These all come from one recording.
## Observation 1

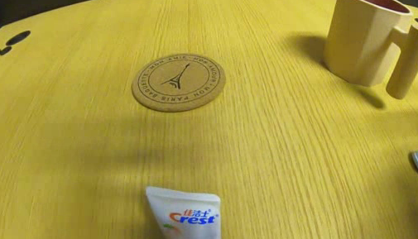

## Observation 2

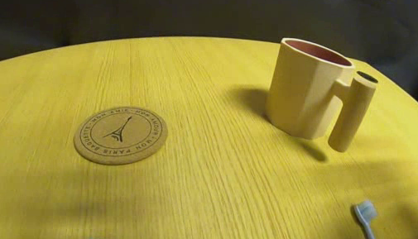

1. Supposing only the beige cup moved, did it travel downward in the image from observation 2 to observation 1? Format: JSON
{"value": "no"}
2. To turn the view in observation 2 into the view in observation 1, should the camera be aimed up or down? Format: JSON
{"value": "down"}
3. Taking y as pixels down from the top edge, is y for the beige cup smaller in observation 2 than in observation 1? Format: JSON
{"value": "no"}
